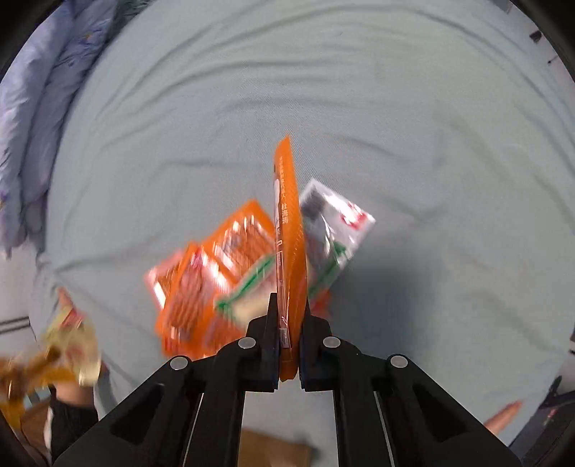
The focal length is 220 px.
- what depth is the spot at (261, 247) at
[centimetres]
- Approximately 11.7 centimetres.
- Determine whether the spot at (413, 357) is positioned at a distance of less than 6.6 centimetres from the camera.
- no
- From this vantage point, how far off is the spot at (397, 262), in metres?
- Somewhere near 0.097 metres.
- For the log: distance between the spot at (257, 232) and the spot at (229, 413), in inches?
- ~3.5 inches
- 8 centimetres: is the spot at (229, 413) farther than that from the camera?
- no
